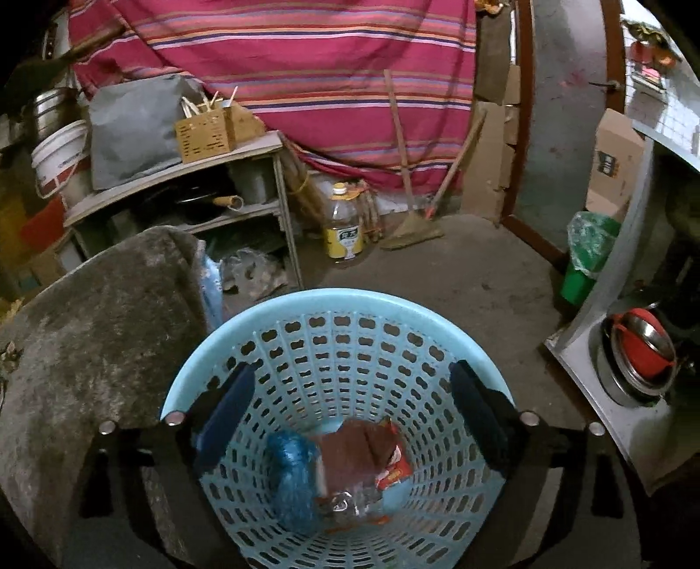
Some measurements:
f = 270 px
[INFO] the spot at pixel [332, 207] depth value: 101.6 cm.
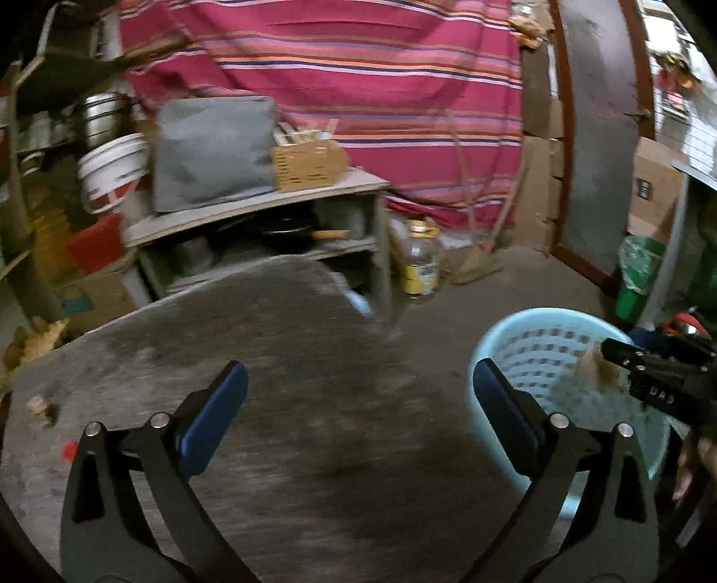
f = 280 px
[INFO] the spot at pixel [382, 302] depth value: 97.3 cm.
